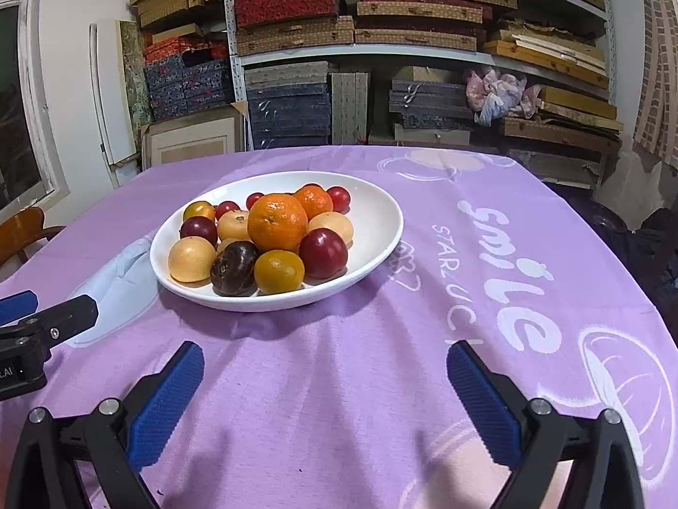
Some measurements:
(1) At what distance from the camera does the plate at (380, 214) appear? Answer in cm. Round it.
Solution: 31 cm
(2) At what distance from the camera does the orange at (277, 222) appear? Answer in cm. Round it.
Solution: 22 cm
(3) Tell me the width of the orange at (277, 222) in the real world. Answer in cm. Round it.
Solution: 5 cm
